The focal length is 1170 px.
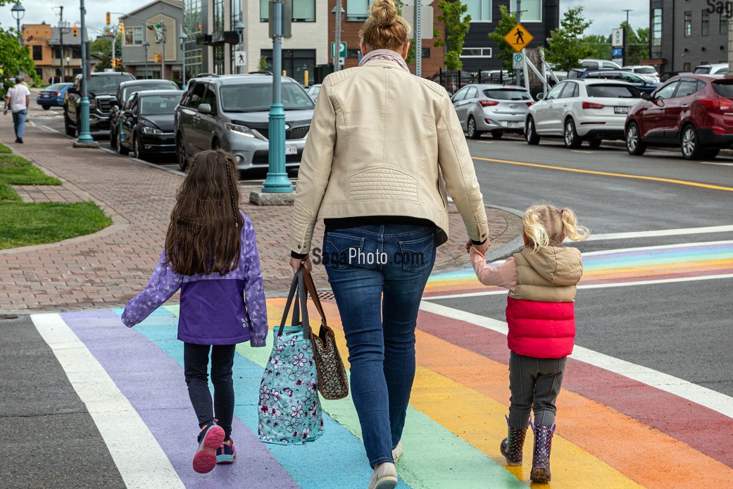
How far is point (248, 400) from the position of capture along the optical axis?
6308 millimetres

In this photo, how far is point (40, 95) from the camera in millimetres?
67310

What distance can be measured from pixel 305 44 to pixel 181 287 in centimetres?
6716

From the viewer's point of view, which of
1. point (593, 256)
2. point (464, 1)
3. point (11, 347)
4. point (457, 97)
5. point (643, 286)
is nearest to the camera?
point (11, 347)

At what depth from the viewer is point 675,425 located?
5672 mm

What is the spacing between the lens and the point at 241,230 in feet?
16.6

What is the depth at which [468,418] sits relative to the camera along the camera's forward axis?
5.91 meters

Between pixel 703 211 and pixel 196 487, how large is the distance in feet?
36.8

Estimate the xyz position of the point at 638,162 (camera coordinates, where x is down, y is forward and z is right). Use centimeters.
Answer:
(-160, 2284, 531)

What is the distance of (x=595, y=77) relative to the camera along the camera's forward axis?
113ft

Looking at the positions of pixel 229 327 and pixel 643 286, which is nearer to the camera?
pixel 229 327

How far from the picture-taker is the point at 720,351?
7.30m

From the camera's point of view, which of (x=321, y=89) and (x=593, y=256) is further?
(x=593, y=256)

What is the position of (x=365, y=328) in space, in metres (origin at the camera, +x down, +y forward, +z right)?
(0.33, 4.52, -0.01)

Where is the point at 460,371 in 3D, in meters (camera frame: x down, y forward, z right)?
(0.76, 6.95, 0.56)

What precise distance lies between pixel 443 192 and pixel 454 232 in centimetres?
835

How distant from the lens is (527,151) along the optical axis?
2659 cm

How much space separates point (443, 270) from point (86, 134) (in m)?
22.2

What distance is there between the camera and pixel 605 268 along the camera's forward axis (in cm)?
1093

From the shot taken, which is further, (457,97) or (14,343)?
(457,97)

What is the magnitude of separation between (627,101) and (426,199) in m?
23.4

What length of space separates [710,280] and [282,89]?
12430mm

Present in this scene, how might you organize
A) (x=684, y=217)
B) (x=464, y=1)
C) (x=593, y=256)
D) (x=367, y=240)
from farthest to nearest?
(x=464, y=1) → (x=684, y=217) → (x=593, y=256) → (x=367, y=240)
